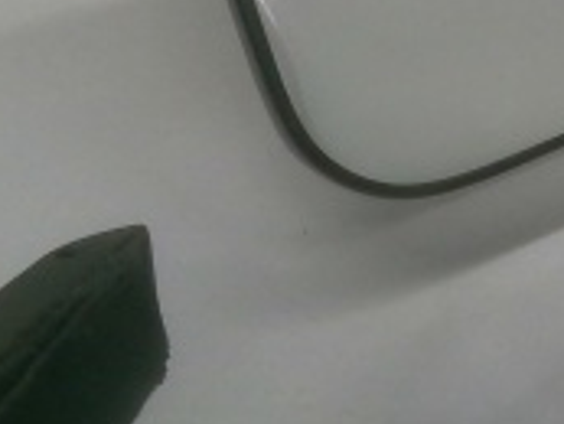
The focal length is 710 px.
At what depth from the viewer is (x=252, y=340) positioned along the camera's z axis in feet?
0.534

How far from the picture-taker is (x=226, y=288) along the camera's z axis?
0.174 m

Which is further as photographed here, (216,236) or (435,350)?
(216,236)

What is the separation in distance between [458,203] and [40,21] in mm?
160

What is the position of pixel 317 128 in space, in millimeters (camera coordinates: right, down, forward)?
(8, -17, 142)

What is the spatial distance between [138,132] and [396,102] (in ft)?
0.311

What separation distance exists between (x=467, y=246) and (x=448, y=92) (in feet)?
0.142

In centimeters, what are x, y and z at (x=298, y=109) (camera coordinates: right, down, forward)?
(0.4, -2.0, 14.1)

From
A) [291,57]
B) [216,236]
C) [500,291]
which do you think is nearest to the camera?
[291,57]

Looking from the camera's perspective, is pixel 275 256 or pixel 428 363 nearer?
pixel 428 363

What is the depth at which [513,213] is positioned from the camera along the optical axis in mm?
177

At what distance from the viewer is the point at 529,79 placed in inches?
5.97

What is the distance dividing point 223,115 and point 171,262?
2.13 inches

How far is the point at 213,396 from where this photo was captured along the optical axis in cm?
15.5

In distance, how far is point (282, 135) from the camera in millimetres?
145

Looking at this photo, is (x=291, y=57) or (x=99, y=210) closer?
(x=291, y=57)

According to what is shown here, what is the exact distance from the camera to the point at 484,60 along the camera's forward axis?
149 mm

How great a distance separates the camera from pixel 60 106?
0.741 feet

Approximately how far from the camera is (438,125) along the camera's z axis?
5.83 inches

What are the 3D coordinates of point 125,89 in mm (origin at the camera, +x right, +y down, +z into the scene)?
(-47, -38, 228)

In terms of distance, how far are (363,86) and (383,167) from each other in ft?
0.057

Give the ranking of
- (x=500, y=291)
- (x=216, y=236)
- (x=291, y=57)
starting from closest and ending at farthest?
(x=291, y=57) → (x=500, y=291) → (x=216, y=236)

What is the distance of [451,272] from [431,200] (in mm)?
24
